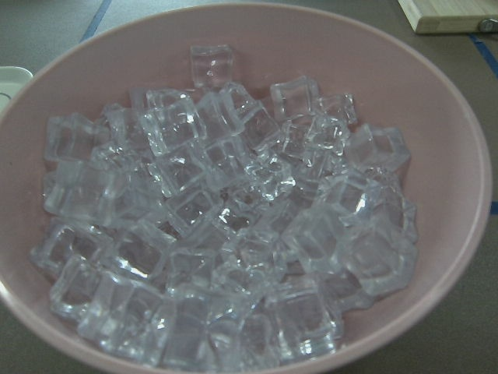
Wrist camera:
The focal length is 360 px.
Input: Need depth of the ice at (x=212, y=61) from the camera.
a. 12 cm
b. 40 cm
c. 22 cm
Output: c
